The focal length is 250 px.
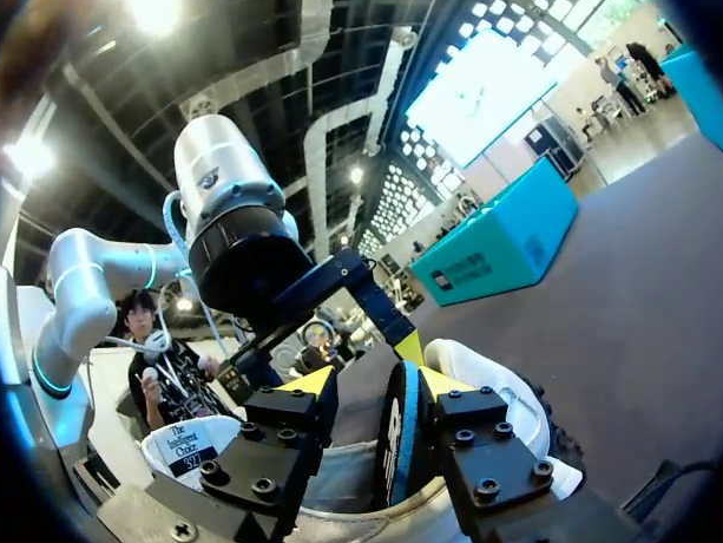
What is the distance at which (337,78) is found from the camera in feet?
14.279

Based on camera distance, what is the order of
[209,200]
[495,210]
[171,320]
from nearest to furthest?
[209,200] < [495,210] < [171,320]

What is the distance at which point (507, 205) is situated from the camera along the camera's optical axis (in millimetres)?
336

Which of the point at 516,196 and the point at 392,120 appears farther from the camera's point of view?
the point at 392,120

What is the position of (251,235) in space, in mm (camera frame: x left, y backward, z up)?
(57, -120, 19)

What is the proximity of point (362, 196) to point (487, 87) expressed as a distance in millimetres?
6410

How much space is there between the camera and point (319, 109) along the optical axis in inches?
190.50

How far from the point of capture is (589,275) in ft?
0.703

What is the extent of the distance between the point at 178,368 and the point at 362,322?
234.5cm

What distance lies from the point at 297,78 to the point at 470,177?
4.537 metres

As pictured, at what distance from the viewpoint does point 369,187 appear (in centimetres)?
727.5

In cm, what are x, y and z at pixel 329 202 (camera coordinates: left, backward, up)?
(98.2, -733.9, 209.8)

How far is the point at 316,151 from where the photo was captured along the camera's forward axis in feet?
18.290

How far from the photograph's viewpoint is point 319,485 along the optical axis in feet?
0.350

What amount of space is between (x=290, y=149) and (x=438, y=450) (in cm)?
635.7

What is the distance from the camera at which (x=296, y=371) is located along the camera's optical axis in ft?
8.631

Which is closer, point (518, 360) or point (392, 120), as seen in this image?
point (518, 360)

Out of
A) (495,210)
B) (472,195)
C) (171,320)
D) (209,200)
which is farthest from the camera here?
(472,195)

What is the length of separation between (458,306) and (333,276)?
17.83 inches

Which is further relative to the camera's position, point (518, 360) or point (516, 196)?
point (516, 196)

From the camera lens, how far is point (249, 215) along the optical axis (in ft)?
0.420

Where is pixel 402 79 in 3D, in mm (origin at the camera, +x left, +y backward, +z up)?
(-922, -4724, 4734)

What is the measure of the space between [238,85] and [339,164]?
3.585 metres
